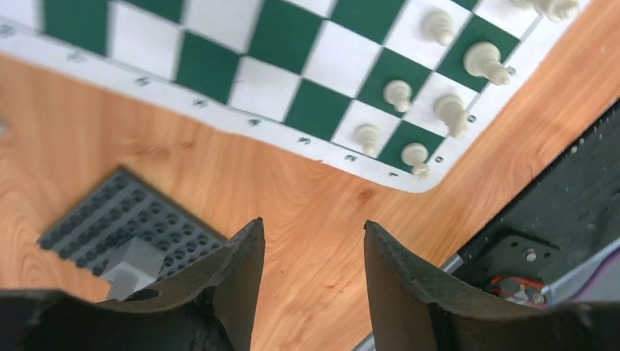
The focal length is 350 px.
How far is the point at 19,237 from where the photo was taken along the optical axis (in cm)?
31.6

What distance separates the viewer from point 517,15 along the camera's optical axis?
197 millimetres

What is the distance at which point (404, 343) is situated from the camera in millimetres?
81

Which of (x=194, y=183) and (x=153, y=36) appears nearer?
(x=153, y=36)

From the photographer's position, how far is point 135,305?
0.062m

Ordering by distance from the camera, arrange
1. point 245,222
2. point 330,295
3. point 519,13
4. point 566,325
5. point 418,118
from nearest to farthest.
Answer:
point 566,325 < point 519,13 < point 418,118 < point 245,222 < point 330,295

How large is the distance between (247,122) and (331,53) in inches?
2.87

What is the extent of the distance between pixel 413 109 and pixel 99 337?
22.5 cm

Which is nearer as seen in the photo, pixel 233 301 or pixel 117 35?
pixel 233 301

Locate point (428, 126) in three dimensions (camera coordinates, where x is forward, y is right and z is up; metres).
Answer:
(0.243, 0.082, 0.034)

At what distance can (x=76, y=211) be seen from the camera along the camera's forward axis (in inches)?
11.18

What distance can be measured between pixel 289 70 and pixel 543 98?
0.169m

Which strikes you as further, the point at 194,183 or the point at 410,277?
the point at 194,183

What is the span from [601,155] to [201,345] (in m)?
0.312

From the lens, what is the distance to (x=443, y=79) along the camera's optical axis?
0.221 metres

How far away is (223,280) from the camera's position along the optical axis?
8.3cm

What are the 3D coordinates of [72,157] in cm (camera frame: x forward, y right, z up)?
(26.1, -17.6, 1.3)

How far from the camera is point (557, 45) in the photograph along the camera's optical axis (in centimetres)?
20.9

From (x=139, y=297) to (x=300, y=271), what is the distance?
0.943 feet

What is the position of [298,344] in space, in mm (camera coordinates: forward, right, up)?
(447, -15, -219)

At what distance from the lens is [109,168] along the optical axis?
0.267 metres

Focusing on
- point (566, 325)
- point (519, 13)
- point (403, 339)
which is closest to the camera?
point (566, 325)

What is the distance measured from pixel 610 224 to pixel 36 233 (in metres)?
0.511
